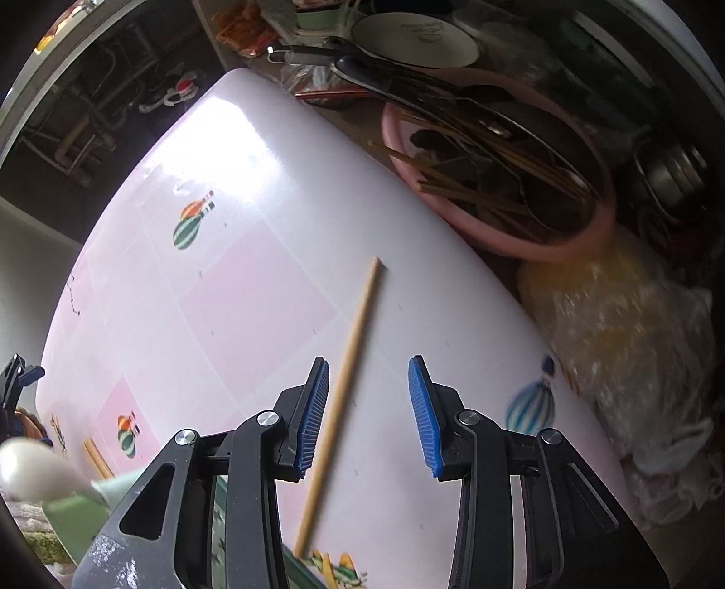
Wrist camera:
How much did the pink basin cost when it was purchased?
The price of the pink basin cannot be determined from the photo.
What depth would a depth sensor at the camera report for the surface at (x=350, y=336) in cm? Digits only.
16.5
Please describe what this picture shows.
The picture shows a black gripper with blue pads above a pale, balloon-patterned surface on which a wooden stick lies, with a pink basin of utensils and some plastic bags nearby.
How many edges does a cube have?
Twelve edges.
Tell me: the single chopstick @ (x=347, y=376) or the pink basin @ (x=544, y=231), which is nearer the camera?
single chopstick
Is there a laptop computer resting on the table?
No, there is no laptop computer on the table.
